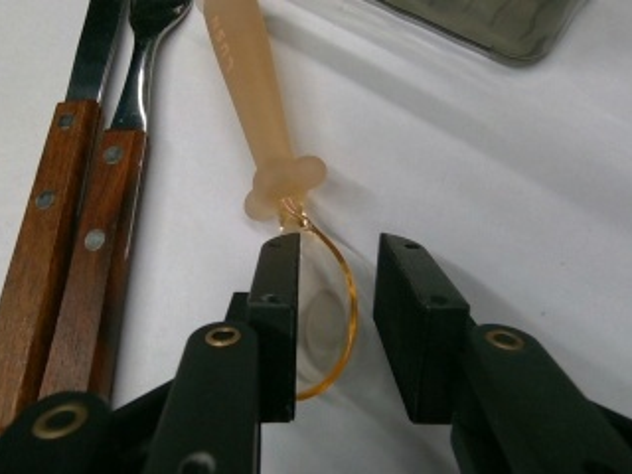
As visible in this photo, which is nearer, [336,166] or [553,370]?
[553,370]

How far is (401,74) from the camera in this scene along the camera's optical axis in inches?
5.34

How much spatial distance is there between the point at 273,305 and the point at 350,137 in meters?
0.075

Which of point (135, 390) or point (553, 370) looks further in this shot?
point (135, 390)

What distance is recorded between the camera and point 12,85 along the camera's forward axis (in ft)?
0.484

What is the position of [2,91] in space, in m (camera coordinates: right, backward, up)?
(-0.112, -0.147, 0.052)

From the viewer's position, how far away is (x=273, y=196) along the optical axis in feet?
0.345

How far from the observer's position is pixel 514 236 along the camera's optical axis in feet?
0.378

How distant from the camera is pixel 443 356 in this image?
0.070m

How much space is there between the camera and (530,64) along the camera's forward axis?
0.132 m

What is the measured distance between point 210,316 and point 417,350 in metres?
0.062

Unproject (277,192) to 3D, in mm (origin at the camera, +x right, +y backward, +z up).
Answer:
(-9, -104, 11)

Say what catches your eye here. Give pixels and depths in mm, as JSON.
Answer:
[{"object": "wooden-handled fork", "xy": [89, 245], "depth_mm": 113}, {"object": "small peach-handled magnifier", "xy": [259, 109], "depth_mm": 112}]

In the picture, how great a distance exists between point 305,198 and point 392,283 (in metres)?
0.038

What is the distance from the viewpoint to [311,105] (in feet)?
0.442

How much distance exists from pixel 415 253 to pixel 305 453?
55mm

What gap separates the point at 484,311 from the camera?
0.358 feet
